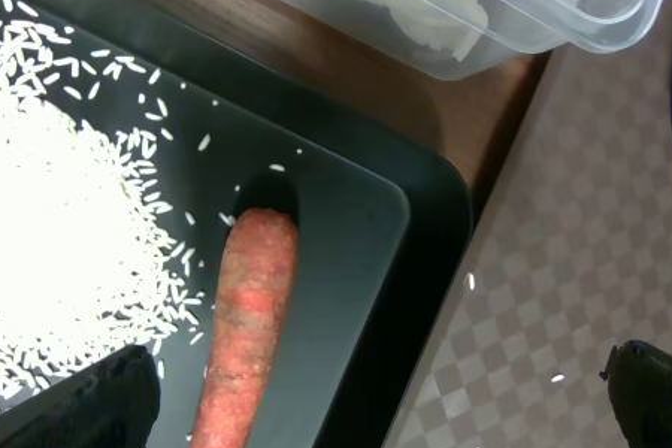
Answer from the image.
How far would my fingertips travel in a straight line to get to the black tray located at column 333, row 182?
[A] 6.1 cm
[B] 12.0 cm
[B]

